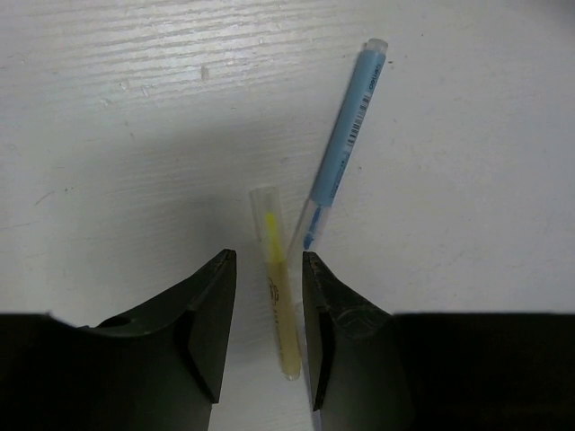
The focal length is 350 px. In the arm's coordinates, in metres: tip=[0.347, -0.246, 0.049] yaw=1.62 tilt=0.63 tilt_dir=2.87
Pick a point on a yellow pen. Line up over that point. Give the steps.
Yellow pen: at (264, 197)
Where the gripper would land: (255, 230)
Gap right in the picture ≈ 0.006 m
Gap up in the picture ≈ 0.017 m
Picture right, in the arm's axes = (cos(yaw), sin(yaw)) = (cos(1.62), sin(1.62)) = (-0.049, 0.999)
Picture up, in the arm's axes = (-sin(yaw), cos(yaw)) = (-0.999, -0.049)
Move = gap right * picture right + gap up * picture up = 0.006 * (-0.049, 0.999) + 0.017 * (-0.999, -0.049) = (-0.017, 0.005) m
Target = tip + move = (0.347, -0.246) + (-0.017, 0.005) = (0.330, -0.241) m
Length of the move = sqrt((-0.017)^2 + 0.005^2) = 0.018 m
Lined up before moving (within 0.02 m)? 0.018 < 0.02, so yes
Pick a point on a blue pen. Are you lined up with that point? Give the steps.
Blue pen: at (372, 57)
Where the gripper would land: (255, 230)
Gap right in the picture ≈ 0.056 m
Gap up in the picture ≈ 0.083 m
Picture right, in the arm's axes = (cos(yaw), sin(yaw)) = (cos(1.62), sin(1.62)) = (-0.049, 0.999)
Picture up, in the arm's axes = (-sin(yaw), cos(yaw)) = (-0.999, -0.049)
Move = gap right * picture right + gap up * picture up = 0.056 * (-0.049, 0.999) + 0.083 * (-0.999, -0.049) = (-0.086, 0.052) m
Target = tip + move = (0.347, -0.246) + (-0.086, 0.052) = (0.261, -0.194) m
Length of the move = sqrt((-0.086)^2 + 0.052^2) = 0.100 m
Lined up (within 0.02 m)? 0.100 >= 0.02, so no
